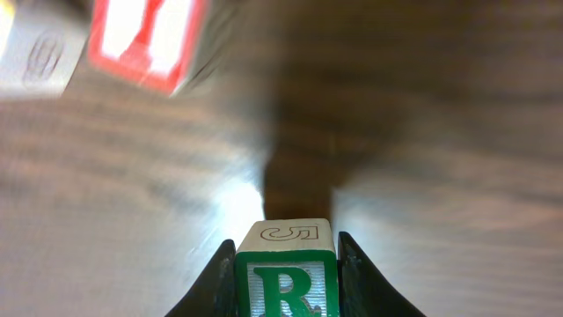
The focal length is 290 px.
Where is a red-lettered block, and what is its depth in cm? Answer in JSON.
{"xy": [149, 36], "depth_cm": 7.8}
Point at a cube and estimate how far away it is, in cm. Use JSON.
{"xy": [286, 269], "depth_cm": 8.3}
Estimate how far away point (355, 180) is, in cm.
11.3
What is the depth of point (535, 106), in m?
0.097
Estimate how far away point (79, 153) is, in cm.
12.6
